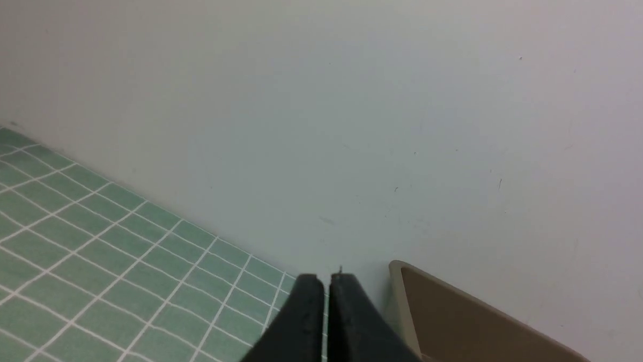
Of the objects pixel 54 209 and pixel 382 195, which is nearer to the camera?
pixel 54 209

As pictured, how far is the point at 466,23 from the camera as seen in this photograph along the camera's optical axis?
1.703 ft

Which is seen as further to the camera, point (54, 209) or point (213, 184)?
point (213, 184)

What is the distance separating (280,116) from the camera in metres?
0.568

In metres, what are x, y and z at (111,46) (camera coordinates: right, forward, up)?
(-0.244, 0.565, 0.156)

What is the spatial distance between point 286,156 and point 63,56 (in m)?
0.287

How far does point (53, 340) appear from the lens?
36.5cm

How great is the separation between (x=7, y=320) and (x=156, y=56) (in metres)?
0.323

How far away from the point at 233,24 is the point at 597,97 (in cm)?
40.5

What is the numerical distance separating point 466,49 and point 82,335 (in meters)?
0.458

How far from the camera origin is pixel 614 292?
23.35 inches

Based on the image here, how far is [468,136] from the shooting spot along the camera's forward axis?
554 millimetres

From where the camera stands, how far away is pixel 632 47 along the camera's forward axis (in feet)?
1.675

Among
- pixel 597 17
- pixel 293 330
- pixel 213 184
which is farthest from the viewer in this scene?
pixel 213 184

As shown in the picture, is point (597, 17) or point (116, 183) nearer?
point (597, 17)

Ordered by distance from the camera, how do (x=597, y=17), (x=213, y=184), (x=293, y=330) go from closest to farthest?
1. (x=293, y=330)
2. (x=597, y=17)
3. (x=213, y=184)

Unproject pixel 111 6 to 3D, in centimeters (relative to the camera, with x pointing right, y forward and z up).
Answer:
(-23.7, 55.1, 19.7)

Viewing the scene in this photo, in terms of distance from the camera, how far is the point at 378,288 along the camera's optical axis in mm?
621

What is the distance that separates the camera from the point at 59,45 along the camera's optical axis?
1.873 feet

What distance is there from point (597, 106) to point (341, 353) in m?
0.542

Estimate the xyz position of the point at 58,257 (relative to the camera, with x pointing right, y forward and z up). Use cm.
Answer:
(-24.4, 44.8, -7.1)

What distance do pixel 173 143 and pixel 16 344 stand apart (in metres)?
0.297

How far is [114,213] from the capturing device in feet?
1.821
